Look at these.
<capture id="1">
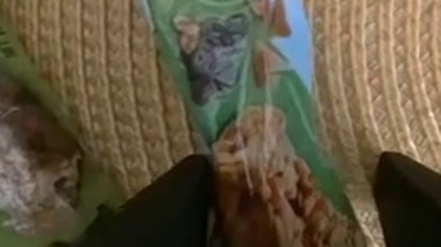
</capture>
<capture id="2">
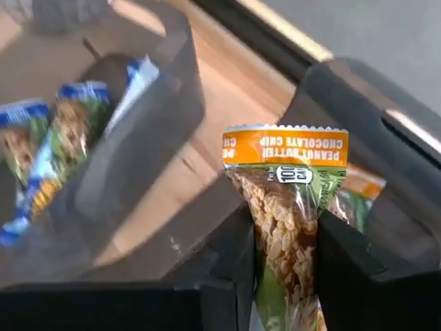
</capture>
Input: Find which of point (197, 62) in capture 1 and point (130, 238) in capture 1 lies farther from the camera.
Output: Point (197, 62) in capture 1, I'd say.
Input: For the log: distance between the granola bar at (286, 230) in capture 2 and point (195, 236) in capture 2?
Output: Around 136mm, point to point.
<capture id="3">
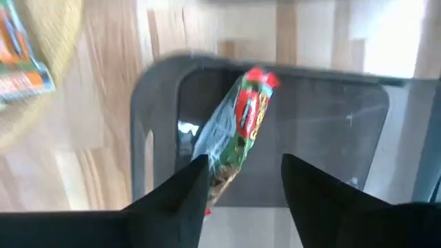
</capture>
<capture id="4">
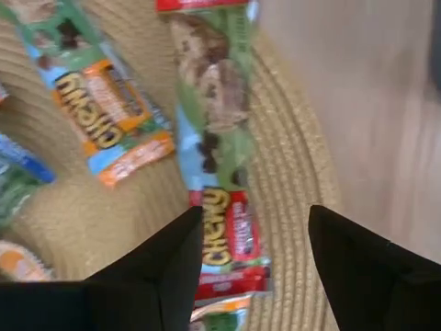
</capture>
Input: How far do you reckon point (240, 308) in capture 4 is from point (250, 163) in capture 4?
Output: About 68mm apart.
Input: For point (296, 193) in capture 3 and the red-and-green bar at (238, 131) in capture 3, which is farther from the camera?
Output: My answer is the red-and-green bar at (238, 131) in capture 3.
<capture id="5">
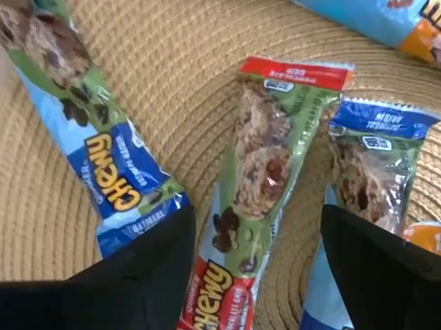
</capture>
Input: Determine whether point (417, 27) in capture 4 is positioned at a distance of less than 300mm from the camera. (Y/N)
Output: Y
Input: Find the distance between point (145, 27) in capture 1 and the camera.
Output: Somewhere near 114mm.
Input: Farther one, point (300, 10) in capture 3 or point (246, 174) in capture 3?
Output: Looks like point (246, 174) in capture 3.
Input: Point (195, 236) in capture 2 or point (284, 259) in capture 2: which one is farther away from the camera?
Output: That's point (195, 236) in capture 2.
